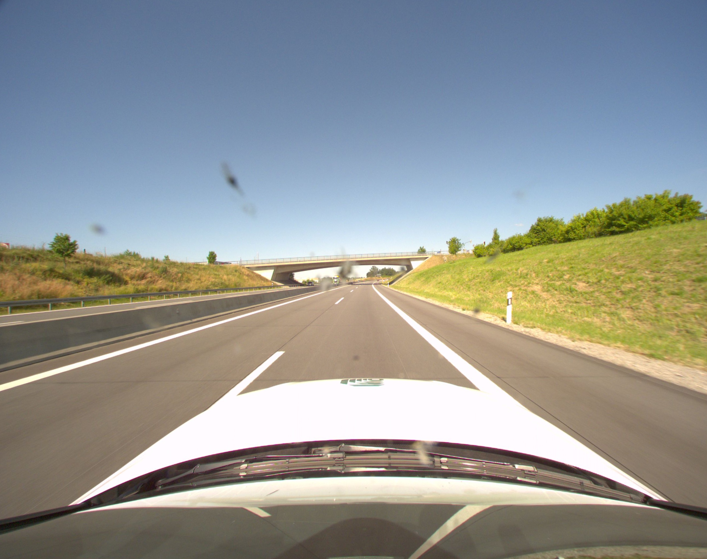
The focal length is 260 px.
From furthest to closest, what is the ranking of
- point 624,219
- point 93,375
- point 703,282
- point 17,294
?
point 17,294 → point 624,219 → point 703,282 → point 93,375

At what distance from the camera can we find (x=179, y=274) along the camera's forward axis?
39160mm

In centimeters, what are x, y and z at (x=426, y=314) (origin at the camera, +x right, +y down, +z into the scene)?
(294, 155, 1146)

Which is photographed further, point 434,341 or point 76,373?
point 434,341

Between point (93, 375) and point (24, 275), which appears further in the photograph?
point (24, 275)

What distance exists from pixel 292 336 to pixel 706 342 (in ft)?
34.1

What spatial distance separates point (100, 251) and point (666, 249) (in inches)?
1949

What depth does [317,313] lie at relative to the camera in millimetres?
12115

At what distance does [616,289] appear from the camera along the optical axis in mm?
10974

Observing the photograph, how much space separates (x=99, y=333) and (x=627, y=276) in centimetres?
1840

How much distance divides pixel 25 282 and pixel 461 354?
3184 cm

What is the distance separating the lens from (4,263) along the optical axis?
21762 mm

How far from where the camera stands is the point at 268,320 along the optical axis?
1009cm

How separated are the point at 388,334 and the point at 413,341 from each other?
1.03 metres

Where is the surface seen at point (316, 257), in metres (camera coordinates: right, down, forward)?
(-12.42, -5.98, 78.02)

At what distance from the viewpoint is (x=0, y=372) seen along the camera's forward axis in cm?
460

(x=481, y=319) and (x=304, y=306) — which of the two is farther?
(x=304, y=306)

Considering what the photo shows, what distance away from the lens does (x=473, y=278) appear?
26607 mm

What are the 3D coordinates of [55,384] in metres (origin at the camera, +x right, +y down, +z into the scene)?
(-4.58, 1.60, 4.00)

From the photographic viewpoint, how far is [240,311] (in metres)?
13.5

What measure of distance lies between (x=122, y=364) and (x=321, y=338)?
397cm

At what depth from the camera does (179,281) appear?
38.6 metres

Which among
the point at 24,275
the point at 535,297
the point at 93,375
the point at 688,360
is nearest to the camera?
the point at 93,375
